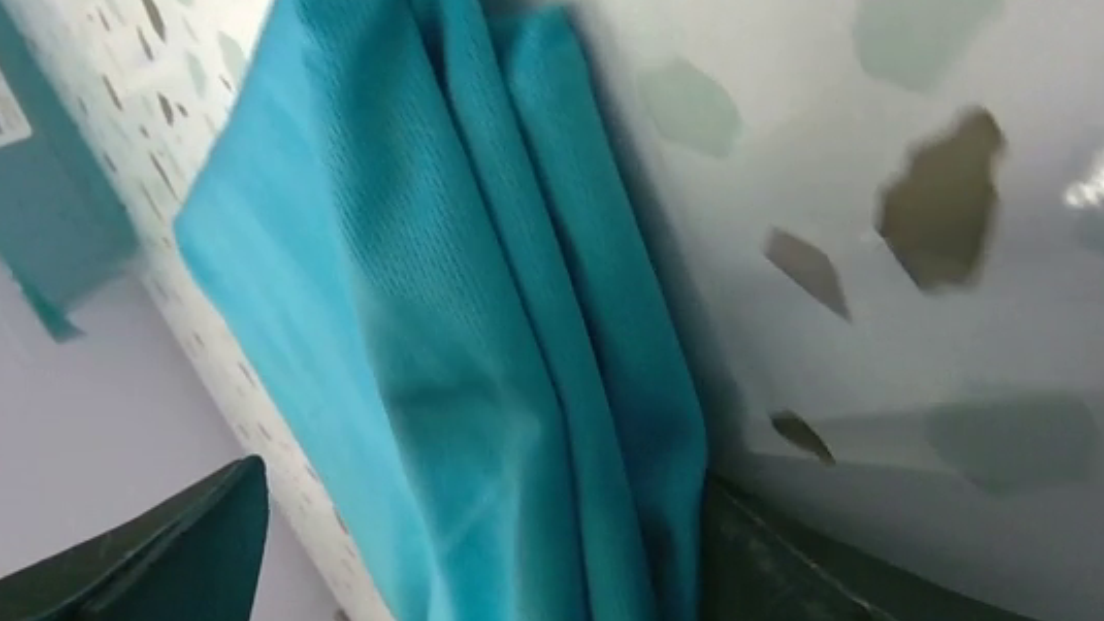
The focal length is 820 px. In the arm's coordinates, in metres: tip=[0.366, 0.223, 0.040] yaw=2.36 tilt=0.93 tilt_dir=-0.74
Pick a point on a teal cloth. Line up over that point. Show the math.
Teal cloth: pixel (407, 234)
Spot straight below the gripper: (464, 479)
Offset right in the picture: about -0.015 m
Offset up in the picture: about 0.049 m
Picture right, in the arm's axes = (cos(yaw), sin(yaw)) = (cos(2.36), sin(2.36)) = (-0.710, 0.704)
Picture up, in the arm's axes = (-sin(yaw), cos(yaw)) = (-0.704, -0.710)
Move = offset right * picture right + offset up * picture up = -0.015 * (-0.710, 0.704) + 0.049 * (-0.704, -0.710) = (-0.024, -0.045) m
Target = tip + move = (0.366, 0.223) + (-0.024, -0.045) = (0.342, 0.178) m
Distance to move = sqrt((-0.024)^2 + (-0.045)^2) = 0.051 m
Lined up before moving (within 0.02 m)? 0.051 >= 0.02, so no
